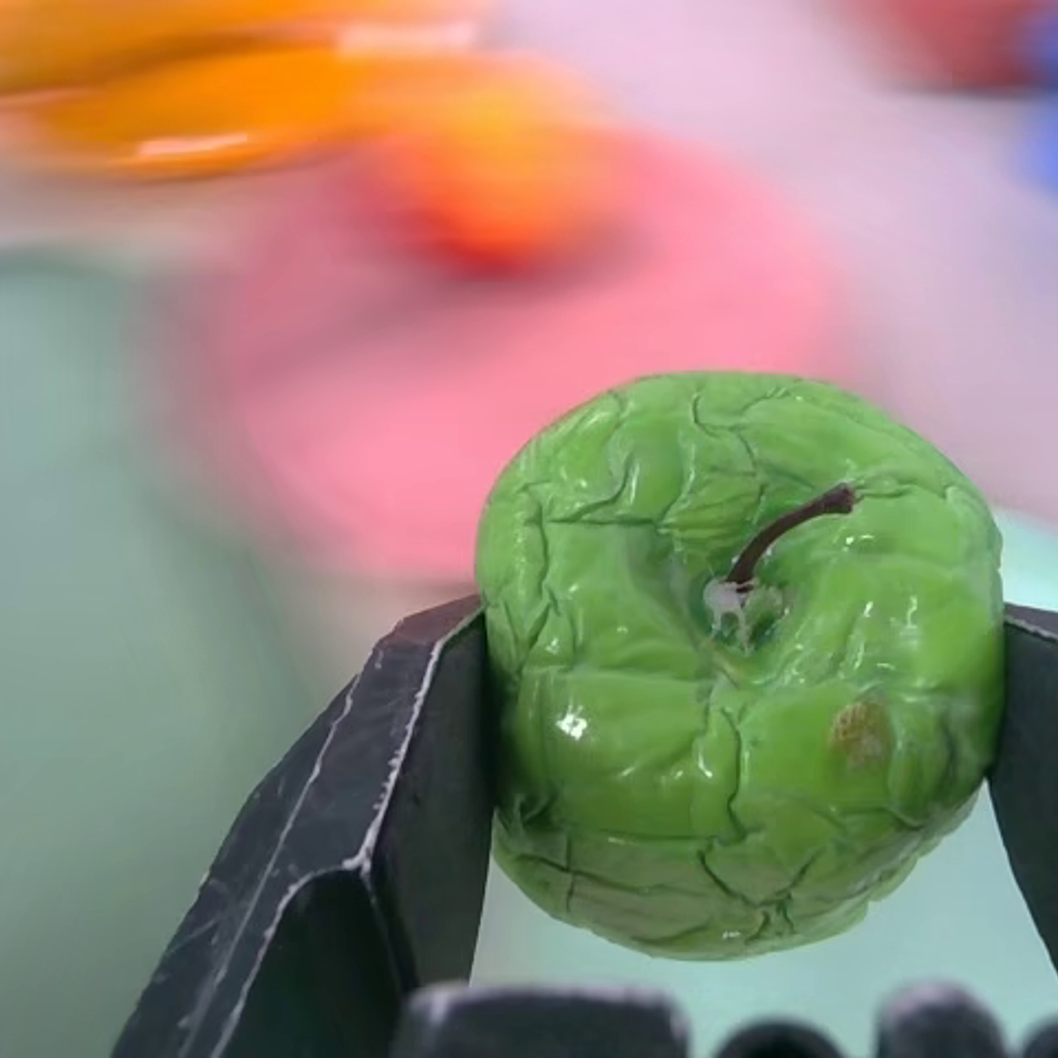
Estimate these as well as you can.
Query: Planning a pinch grasp on the apple at (741,585): how wide is it? Measure in m.
Result: About 0.050 m
Query: What depth does the camera see the apple at (741,585) at? Measure in m.
Result: About 0.089 m
